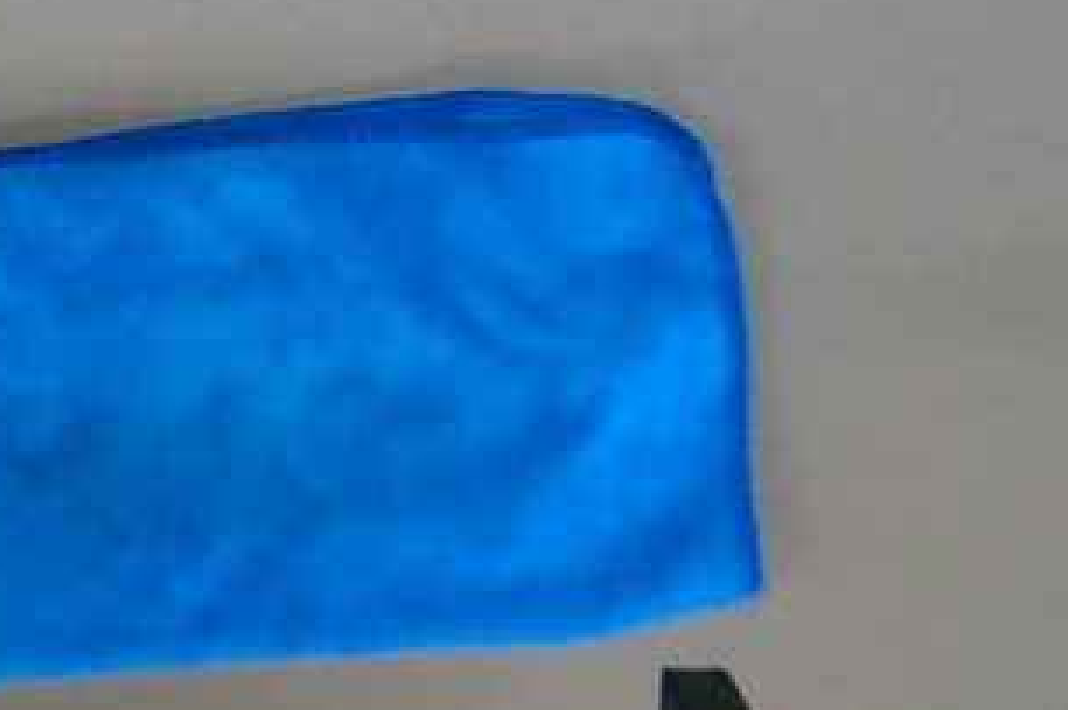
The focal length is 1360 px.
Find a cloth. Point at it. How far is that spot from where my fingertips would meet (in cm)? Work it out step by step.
Where the fingertips would meet: at (262, 697), depth ≈ 16.4 cm
Cloth: at (369, 375), depth ≈ 35.5 cm
Forward = object depth − fingertip depth = 35.5 − 16.4 = 19.1 cm
Right of the fingertips ≈ 1.6 cm
Down from the fingertips ≈ -1.5 cm
Straight-line distance = √(forward² + right² + down²) = √(19.1² + 1.6² + (-1.5)²) = 19.2 cm
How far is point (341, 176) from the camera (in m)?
0.346
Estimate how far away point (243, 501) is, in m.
0.362
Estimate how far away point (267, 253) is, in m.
0.349
